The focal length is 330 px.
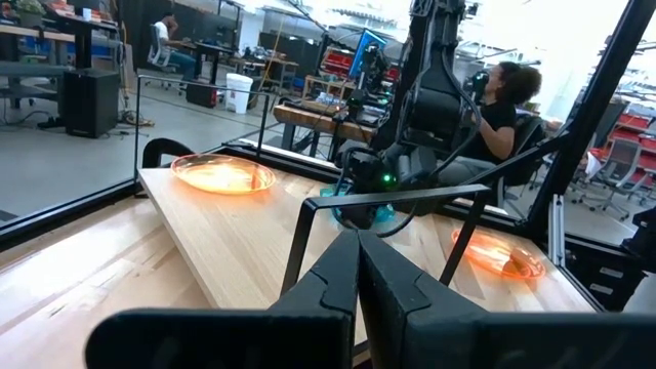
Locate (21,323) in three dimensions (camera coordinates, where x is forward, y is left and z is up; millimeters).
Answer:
(270, 254, -112)

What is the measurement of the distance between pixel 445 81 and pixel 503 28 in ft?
14.684

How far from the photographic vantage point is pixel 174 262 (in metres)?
0.387

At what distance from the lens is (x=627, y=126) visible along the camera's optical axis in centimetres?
428.6

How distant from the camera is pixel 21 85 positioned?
3094 millimetres

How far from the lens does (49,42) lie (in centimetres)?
307.9

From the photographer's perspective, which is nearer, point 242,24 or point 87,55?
point 87,55

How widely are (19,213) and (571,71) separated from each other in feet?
17.837

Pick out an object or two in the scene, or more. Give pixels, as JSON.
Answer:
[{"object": "person", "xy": [501, 97]}]

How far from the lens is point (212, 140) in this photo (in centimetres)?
357.1

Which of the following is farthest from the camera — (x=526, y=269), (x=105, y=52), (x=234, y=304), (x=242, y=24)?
(x=242, y=24)

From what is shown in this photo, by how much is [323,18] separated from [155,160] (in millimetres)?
4157

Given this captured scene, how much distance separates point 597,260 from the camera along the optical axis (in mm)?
734

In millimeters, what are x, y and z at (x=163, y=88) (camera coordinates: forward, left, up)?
(5343, 2703, 1597)

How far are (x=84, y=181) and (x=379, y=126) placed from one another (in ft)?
7.937

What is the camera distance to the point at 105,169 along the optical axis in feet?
8.326

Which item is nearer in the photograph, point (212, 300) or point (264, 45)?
point (212, 300)

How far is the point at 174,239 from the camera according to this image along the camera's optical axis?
0.365m
